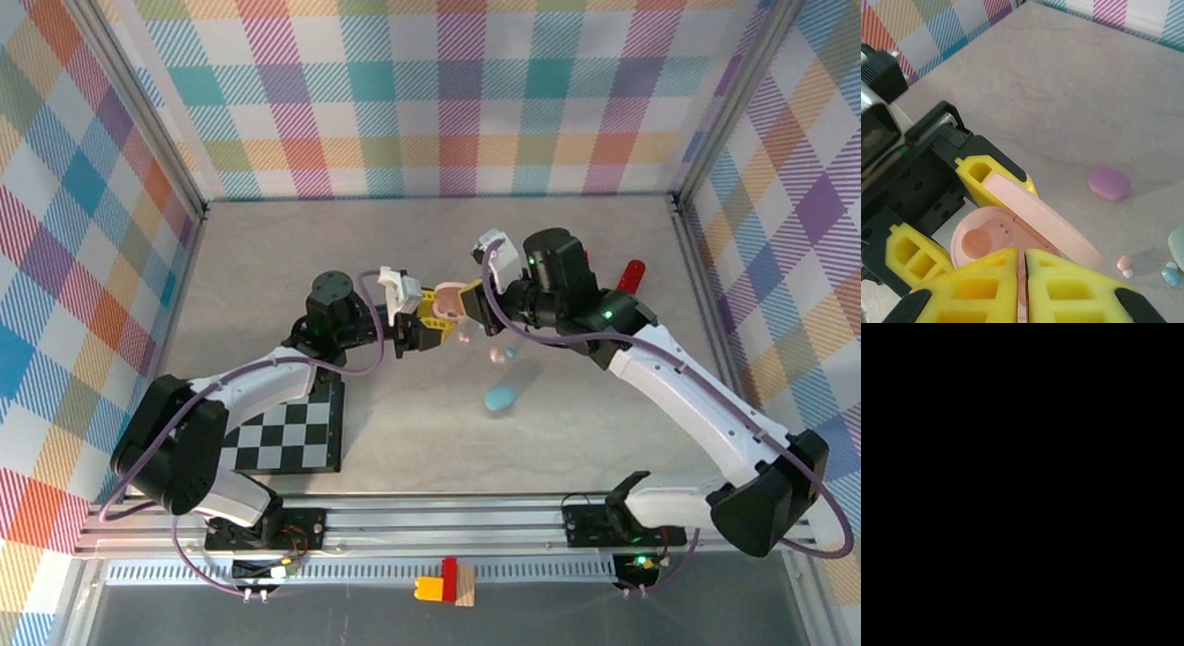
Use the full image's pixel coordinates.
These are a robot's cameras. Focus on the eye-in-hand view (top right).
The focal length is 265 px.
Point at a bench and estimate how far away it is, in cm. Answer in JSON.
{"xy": [1108, 81], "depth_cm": 50.8}
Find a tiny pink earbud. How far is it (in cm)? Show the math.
Location: (1125, 263)
Endpoints: (1124, 254), (1124, 276)
Apparent size = 276 − 254 = 22 px
Physical size ≈ 2.7 cm
Distance = focal length × physical size ÷ apparent size = 265 × 2.7 ÷ 22 = 32.5 cm
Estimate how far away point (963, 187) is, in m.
0.17
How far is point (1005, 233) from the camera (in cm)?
12.9
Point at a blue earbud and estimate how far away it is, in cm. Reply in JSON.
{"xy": [1169, 276], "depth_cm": 31.1}
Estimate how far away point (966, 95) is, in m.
0.58
